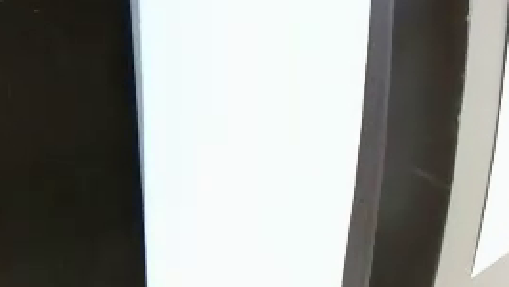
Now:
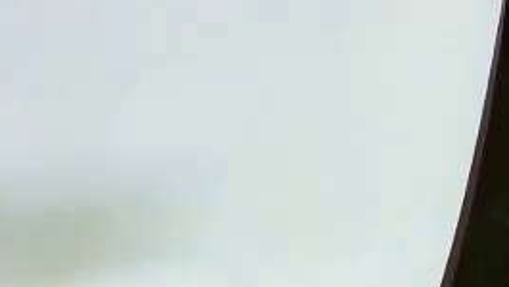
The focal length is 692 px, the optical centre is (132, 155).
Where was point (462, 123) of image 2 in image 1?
[361, 82]
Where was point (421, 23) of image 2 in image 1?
out of view
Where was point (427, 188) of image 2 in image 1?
[331, 150]
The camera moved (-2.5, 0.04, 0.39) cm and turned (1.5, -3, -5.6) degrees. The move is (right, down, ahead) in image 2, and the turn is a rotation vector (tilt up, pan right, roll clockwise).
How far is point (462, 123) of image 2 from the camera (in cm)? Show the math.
In image 1: (361, 82)
Lens distortion: too large to triangulate
Depth by eye ≈ 25.3 cm
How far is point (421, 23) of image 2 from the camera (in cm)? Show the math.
In image 1: out of view, so can't triangulate
Depth by eye ≈ 22.3 cm
